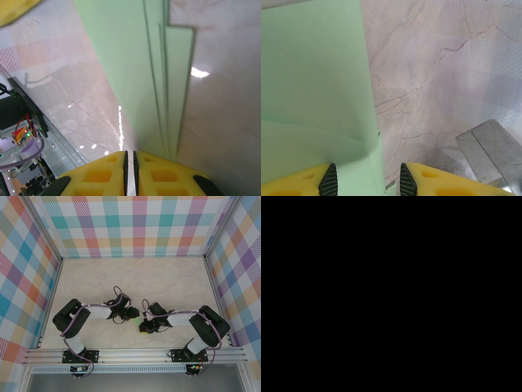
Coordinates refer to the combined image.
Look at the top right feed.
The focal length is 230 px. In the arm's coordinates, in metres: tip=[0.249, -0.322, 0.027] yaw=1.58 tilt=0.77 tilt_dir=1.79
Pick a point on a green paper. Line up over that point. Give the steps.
Green paper: at (269, 75)
Going straight down, the gripper lands at: (350, 163)
Offset right in the picture ~ -0.030 m
Offset up in the picture ~ 0.045 m
Picture right, in the arm's axes = (cos(yaw), sin(yaw)) = (cos(1.58), sin(1.58)) = (-0.009, 1.000)
Picture up, in the arm's axes = (-sin(yaw), cos(yaw)) = (-1.000, -0.009)
Move = offset right * picture right + offset up * picture up = -0.030 * (-0.009, 1.000) + 0.045 * (-1.000, -0.009) = (-0.045, -0.030) m
New position = tip + move = (0.249, -0.322) + (-0.045, -0.030) = (0.204, -0.352) m
Distance to move = sqrt((-0.045)**2 + (-0.030)**2) = 0.054 m
Lined up to begin with (within 0.02 m)? 0.054 >= 0.02, so no
